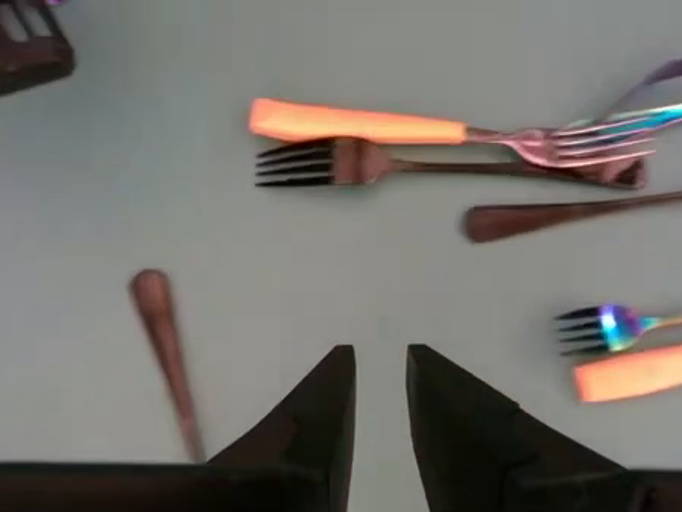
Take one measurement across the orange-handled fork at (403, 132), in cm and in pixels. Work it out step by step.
Physical size ≈ 21.5 cm
Opposite edges: (249, 122), (654, 150)
Apparent size = √((654 - 249)² + (150 - 122)²) = 406 px
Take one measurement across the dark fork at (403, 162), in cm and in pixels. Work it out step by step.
Physical size ≈ 20.2 cm
Opposite edges: (258, 161), (643, 164)
Apparent size = √((643 - 258)² + (164 - 161)²) = 385 px
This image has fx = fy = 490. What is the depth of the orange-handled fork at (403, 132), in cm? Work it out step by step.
Distance = focal length · physical size / apparent size = 490 · 21.5 / 406 = 25.9 cm
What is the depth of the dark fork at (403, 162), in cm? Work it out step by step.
Distance = focal length · physical size / apparent size = 490 · 20.2 / 385 = 25.7 cm
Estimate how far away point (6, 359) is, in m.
0.246
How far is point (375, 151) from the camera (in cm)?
25.1
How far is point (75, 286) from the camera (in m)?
0.251
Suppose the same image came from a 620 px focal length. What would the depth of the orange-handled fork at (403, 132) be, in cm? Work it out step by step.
Distance = focal length · physical size / apparent size = 620 · 21.5 / 406 = 32.8 cm
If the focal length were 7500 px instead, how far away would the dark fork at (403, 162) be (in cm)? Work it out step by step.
Distance = focal length · physical size / apparent size = 7500 · 20.2 / 385 = 393.5 cm
